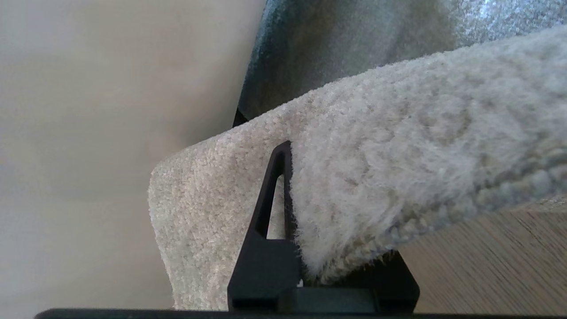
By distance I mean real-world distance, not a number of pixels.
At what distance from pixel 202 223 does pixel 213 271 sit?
2.7 centimetres

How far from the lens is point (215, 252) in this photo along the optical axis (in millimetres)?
151

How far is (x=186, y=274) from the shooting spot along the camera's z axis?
0.544 ft

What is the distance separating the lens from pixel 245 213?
0.14 metres

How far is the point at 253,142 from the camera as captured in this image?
0.466 ft

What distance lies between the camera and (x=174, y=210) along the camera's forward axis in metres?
0.18

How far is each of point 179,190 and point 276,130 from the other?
3.34 inches

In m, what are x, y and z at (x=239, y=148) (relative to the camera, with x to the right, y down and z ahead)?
(-0.023, -0.007, 0.148)

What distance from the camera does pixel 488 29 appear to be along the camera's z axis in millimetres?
330

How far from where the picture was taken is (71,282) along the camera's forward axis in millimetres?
313

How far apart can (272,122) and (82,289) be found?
34.5 centimetres

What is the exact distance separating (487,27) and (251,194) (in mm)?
358

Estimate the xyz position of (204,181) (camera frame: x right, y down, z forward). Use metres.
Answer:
(-0.046, 0.011, 0.163)

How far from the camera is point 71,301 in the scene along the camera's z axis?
1.094 ft

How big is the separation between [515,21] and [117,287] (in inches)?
22.36

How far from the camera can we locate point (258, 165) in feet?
0.46

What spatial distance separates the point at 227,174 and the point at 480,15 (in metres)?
0.36

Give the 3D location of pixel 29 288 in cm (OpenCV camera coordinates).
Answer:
(-25.1, 12.5, 28.2)
